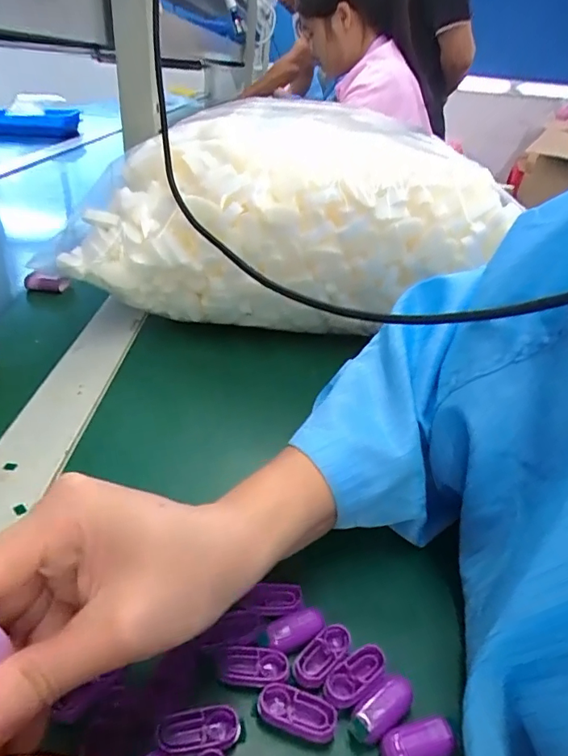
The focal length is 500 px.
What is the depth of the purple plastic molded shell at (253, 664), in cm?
23.4
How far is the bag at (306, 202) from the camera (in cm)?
47.2
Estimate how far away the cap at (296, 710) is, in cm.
21.9
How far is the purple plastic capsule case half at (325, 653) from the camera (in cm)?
23.9
